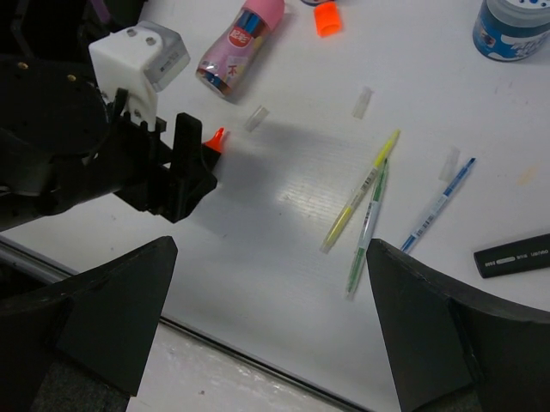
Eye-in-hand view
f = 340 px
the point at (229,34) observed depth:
37.3 centimeters
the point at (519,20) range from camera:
27.0 centimeters
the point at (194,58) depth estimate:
43.5 centimeters
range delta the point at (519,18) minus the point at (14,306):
19.7 centimeters
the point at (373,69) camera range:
36.0 centimeters
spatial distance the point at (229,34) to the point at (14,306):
36.7 centimeters
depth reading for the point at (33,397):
7.1 centimeters
